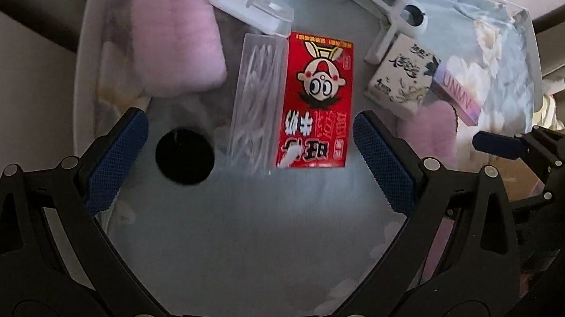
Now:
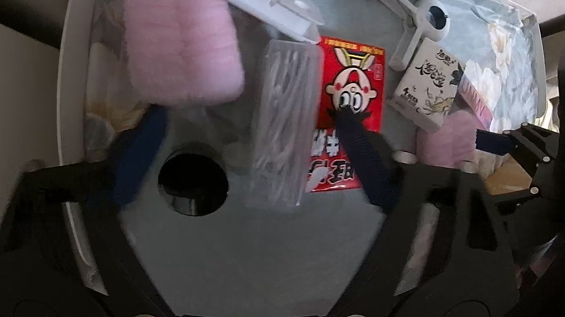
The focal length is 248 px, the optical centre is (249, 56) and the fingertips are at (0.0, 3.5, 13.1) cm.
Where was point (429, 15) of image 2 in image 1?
[406, 14]
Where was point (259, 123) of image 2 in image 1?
[238, 105]
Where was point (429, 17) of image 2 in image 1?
[405, 15]
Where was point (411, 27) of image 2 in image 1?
[386, 25]
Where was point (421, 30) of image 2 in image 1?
[396, 27]
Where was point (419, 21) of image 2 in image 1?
[393, 18]
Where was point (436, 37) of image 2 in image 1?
[411, 33]
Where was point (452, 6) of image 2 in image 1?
[431, 4]
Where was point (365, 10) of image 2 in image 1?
[340, 11]
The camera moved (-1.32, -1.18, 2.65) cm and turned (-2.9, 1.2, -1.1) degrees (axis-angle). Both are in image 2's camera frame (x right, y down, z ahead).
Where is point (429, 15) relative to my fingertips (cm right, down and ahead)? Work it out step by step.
Match in image 1: (406, 14)
Lens distortion: too large to triangulate
Depth by eye ≈ 15.1 cm
Right of the camera ≈ 13.9 cm
Down from the camera ≈ -3.1 cm
Offset = (right, down, depth) − fingertips = (13.9, -3.1, 15.1) − (0.0, 3.5, 13.1) = (13.9, -6.6, 2.0) cm
Between the fingers? no
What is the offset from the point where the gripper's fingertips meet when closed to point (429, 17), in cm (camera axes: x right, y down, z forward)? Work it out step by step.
Match in image 1: (405, 15)
Lens distortion: too large to triangulate
Depth by eye ≈ 15.1 cm
Right of the camera ≈ 13.8 cm
Down from the camera ≈ -3.0 cm
Offset = (right, down, depth) − fingertips = (13.8, -3.0, 15.1) − (0.0, 3.5, 13.1) = (13.8, -6.5, 2.0) cm
Between the fingers? no
